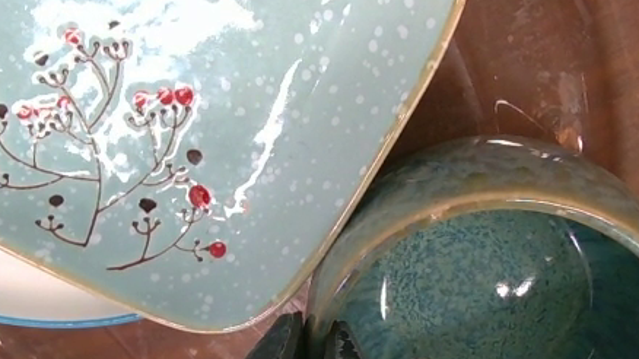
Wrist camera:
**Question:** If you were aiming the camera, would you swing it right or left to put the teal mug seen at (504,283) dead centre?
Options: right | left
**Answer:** right

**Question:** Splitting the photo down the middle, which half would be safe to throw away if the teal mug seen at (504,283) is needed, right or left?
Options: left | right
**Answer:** left

